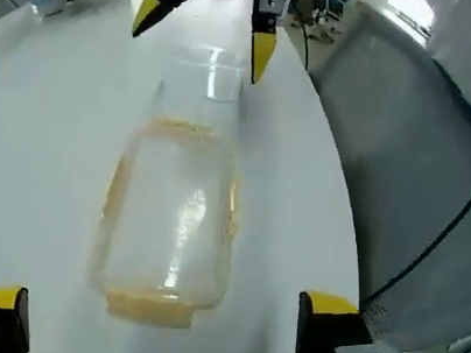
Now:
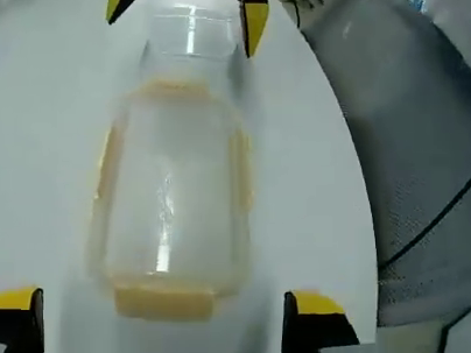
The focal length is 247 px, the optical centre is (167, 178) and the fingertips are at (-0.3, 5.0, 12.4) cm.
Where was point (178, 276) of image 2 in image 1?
[164, 290]
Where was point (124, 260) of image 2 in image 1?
[119, 273]
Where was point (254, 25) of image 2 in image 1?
[261, 57]
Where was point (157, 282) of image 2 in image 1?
[144, 294]
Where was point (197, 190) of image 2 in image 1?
[191, 217]
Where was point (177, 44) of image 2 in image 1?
[189, 86]
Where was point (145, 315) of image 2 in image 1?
[134, 323]
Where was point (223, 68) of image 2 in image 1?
[229, 109]
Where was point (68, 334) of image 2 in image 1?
[68, 338]
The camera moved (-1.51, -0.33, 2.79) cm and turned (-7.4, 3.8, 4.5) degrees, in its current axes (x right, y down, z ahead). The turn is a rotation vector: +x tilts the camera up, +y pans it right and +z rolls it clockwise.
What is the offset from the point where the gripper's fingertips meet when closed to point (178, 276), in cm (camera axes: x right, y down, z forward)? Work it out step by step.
In image 1: (164, 290)
Lens distortion: small
Without the rotation = (164, 290) rotated by (7.4, -3.8, -4.5) degrees = (155, 254)
Shift in x = 155 − 178 = -23 px
Pixels from centre = 155 − 167 = -12 px
Depth = (focal length × move right − pixels from centre × move ahead) ÷ shift = (247 × (-1.51) − (-12) × 2.79) ÷ (-23) = (-372.97 − (-33.48)) ÷ (-23) = -339.49 ÷ (-23) = 14.8 cm
Right of the camera ≈ 0.7 cm
Down from the camera ≈ 6.2 cm
Offset = (right, down, depth) − fingertips = (0.7, 6.2, 14.8) − (-0.3, 5.0, 12.4) = (1.0, 1.2, 2.4) cm
Between the fingers? no
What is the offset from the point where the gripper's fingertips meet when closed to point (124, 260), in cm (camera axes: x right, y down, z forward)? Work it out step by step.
In image 1: (119, 273)
Lens distortion: too large to triangulate
Estimated depth ≈ 16.3 cm
Right of the camera ≈ -3.0 cm
Down from the camera ≈ 5.7 cm
Offset = (right, down, depth) − fingertips = (-3.0, 5.7, 16.3) − (-0.3, 5.0, 12.4) = (-2.7, 0.7, 3.9) cm
Between the fingers? no
